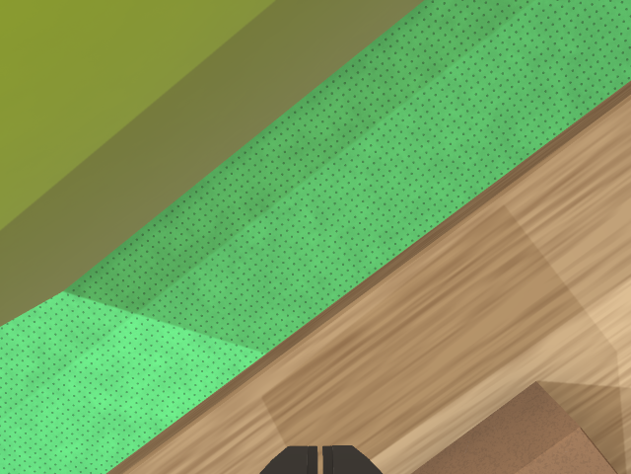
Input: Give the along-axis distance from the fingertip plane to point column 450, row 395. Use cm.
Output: 21.7 cm
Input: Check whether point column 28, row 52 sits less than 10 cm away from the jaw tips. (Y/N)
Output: N
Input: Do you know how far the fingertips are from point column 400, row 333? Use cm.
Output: 23.1 cm
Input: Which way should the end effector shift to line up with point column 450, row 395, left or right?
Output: Right
